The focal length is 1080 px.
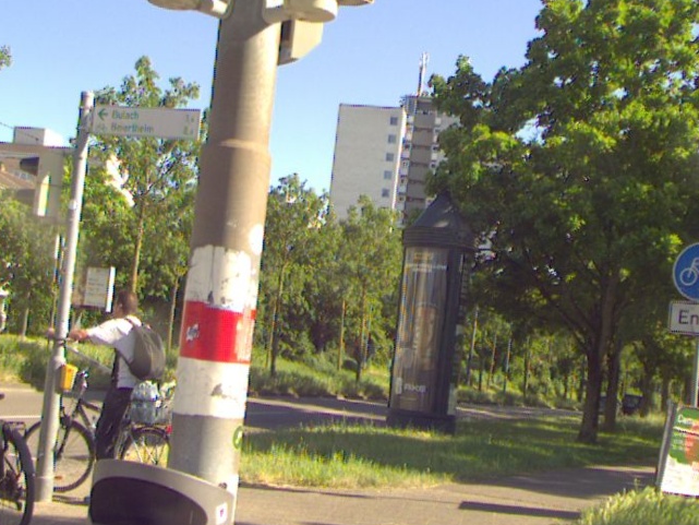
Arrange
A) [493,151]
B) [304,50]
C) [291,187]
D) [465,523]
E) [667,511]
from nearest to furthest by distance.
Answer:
[304,50]
[667,511]
[465,523]
[493,151]
[291,187]

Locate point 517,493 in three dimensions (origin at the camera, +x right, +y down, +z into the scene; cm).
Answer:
(200, 267, 1284)

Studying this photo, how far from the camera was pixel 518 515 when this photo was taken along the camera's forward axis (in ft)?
35.8

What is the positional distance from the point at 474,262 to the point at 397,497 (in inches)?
639

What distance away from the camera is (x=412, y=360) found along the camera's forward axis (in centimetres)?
2326

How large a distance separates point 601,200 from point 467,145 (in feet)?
10.5

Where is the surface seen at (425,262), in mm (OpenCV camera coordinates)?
(1616, 22, 23371)

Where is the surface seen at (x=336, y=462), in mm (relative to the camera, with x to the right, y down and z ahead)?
(-160, 2316, 12793)

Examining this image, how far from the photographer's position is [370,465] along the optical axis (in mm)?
13393

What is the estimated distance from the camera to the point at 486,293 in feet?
100.0

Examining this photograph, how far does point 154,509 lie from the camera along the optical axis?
915 cm

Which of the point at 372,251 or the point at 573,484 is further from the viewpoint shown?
the point at 372,251

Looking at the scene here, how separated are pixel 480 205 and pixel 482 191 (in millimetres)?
306

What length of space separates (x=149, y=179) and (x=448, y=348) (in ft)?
41.7

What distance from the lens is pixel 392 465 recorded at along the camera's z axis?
1415 centimetres

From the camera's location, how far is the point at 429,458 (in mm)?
15502

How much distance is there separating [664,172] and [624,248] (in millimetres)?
2693

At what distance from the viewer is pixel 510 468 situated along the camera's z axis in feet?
52.5

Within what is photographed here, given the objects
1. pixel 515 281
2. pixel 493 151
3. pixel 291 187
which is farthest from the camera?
pixel 291 187

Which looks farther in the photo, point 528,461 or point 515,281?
point 515,281

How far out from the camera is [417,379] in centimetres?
2308

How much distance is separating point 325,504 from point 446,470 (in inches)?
167

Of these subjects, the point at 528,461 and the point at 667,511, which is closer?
the point at 667,511
